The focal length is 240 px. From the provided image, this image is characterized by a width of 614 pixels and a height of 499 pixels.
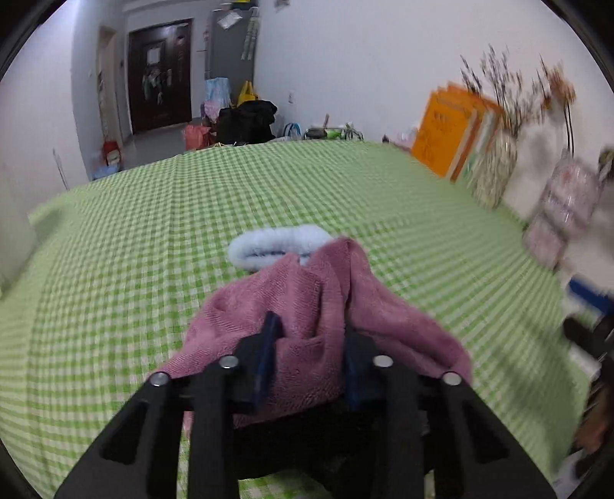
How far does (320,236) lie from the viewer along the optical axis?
0.656 ft

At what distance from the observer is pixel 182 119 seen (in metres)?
3.267

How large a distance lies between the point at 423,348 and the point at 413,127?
2.607 ft

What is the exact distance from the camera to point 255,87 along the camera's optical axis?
2059 millimetres

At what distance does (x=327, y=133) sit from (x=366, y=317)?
3.101 feet

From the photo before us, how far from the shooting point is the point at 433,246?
10.95 inches

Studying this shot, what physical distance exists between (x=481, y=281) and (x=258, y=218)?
0.296 metres

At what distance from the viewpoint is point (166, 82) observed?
2.633 meters

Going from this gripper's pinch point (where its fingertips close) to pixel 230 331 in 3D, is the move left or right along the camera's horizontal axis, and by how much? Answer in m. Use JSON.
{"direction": "left", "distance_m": 0.036}

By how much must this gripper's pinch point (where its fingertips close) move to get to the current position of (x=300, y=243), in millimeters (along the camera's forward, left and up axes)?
(59, 3, 48)

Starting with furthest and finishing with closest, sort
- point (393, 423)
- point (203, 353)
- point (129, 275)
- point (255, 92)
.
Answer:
1. point (255, 92)
2. point (129, 275)
3. point (203, 353)
4. point (393, 423)

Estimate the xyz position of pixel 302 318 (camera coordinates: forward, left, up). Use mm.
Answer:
(104, 1, -26)

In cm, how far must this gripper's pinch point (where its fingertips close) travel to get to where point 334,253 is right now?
4.6

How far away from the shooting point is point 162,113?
3001 millimetres

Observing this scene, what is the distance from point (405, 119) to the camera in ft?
2.240

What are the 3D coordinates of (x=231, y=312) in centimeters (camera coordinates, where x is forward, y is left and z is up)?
(11.7, 3.8, -2.8)

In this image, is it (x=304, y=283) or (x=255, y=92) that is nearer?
(x=304, y=283)

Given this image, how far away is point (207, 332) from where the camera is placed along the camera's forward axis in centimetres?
11.0

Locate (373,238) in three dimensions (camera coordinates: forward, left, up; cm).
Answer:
(27.1, -8.2, 2.4)

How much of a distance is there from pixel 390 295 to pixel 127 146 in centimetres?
409.1

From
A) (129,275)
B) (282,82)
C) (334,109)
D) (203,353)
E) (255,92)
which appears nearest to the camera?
(203,353)

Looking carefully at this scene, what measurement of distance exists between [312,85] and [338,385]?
4.984 ft

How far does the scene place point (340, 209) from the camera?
31.0 centimetres

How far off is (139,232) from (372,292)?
10.56 inches

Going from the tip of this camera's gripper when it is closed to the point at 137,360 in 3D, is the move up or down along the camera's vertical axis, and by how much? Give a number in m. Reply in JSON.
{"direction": "down", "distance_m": 0.044}

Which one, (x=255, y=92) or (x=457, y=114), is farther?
(x=255, y=92)

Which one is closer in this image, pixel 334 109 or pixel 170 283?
pixel 170 283
